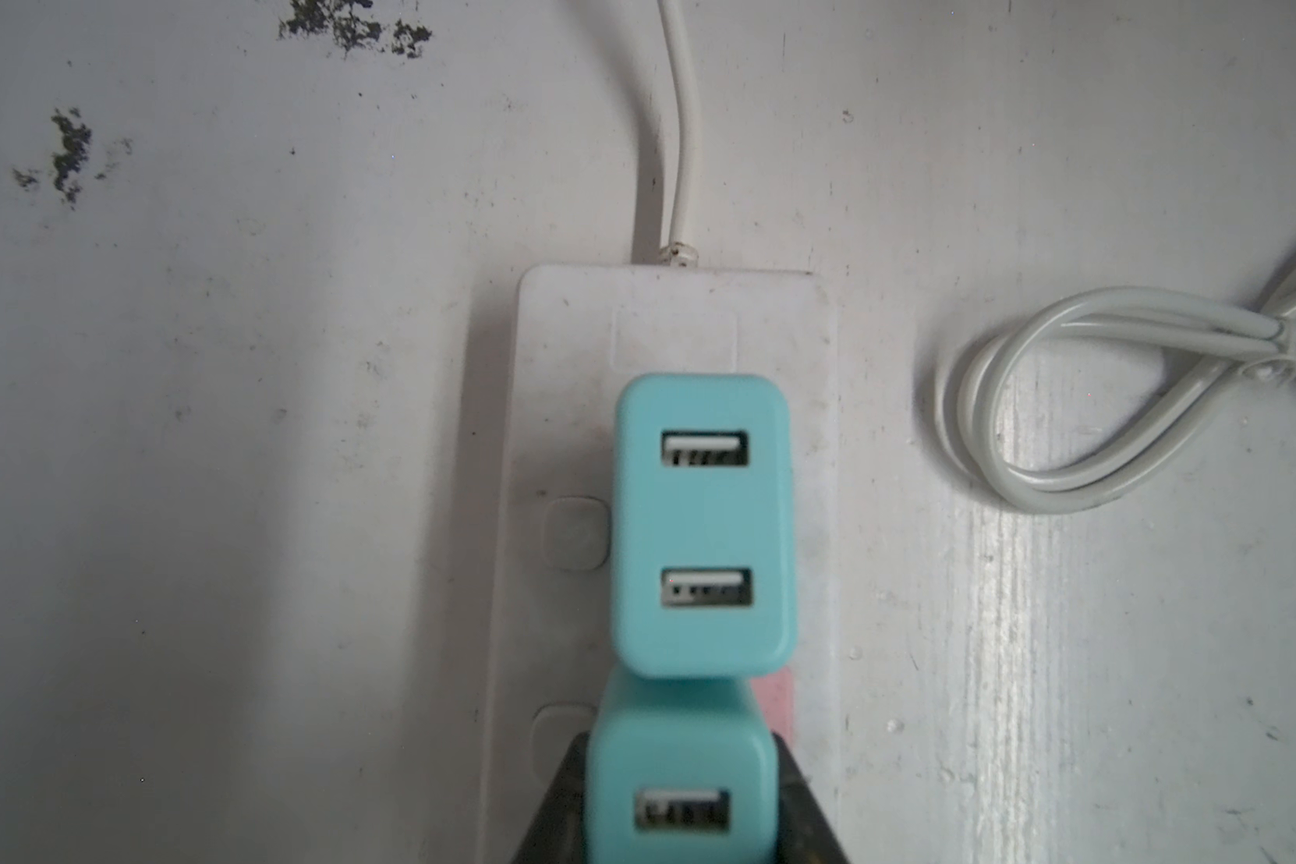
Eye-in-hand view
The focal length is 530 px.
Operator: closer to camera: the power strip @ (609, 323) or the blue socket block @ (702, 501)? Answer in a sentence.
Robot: The blue socket block is closest.
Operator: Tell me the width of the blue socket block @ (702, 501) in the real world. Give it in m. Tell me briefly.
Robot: Close to 0.025 metres.
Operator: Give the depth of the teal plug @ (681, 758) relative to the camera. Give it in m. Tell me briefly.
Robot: 0.069 metres.
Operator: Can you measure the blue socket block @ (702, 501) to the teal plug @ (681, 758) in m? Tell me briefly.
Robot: ~0.032 metres
